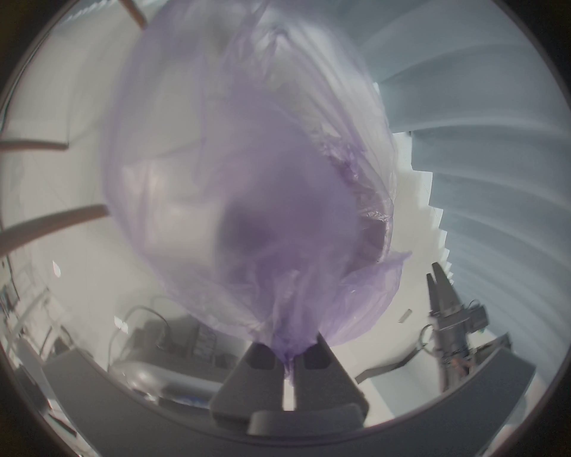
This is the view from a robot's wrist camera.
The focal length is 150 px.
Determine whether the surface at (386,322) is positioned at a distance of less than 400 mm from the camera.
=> No
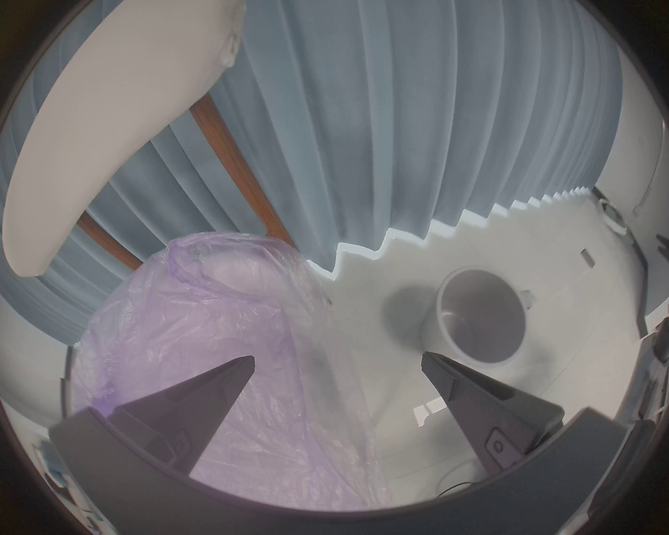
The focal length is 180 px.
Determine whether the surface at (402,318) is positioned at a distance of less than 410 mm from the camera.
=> No
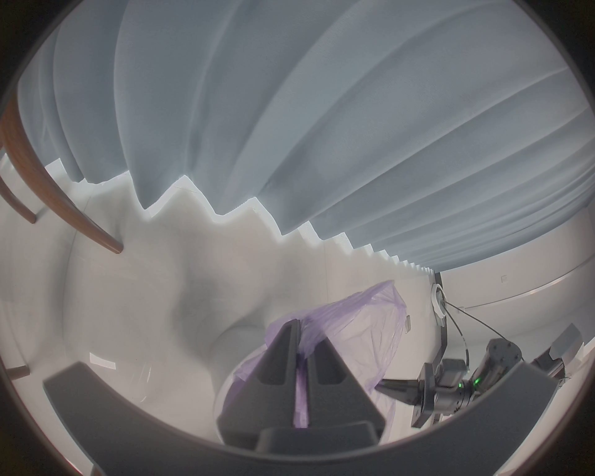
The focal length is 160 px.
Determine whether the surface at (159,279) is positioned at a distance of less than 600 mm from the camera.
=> Yes
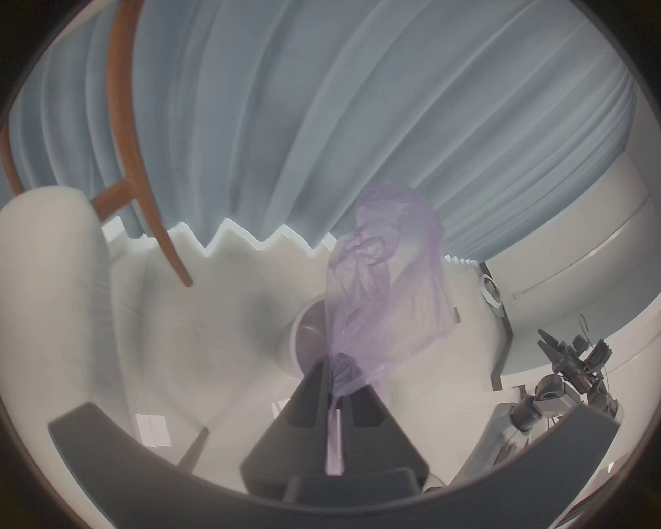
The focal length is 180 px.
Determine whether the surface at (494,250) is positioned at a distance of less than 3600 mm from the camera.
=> Yes
